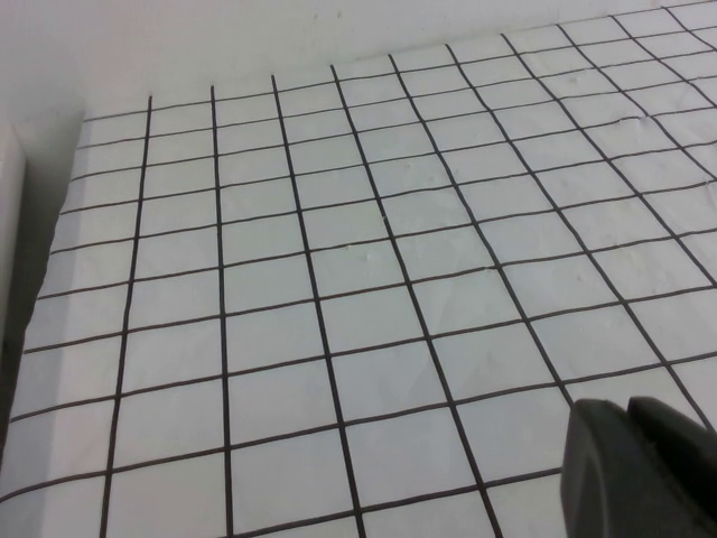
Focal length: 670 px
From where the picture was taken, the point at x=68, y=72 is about 19.4 inches away.
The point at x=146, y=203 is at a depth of 16.5 inches.
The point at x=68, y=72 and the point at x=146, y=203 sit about 5.8 inches from each other.
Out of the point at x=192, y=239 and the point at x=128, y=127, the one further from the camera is the point at x=128, y=127.
